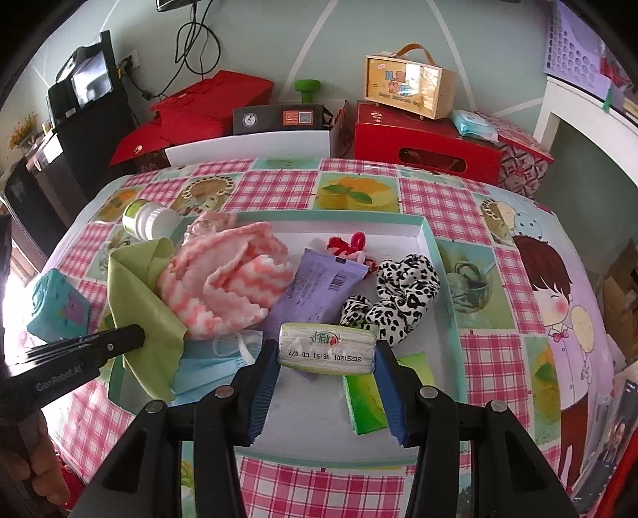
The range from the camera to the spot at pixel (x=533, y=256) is 0.247 m.
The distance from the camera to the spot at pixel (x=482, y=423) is 0.060 m.
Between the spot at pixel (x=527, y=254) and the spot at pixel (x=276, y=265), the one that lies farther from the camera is the spot at pixel (x=527, y=254).
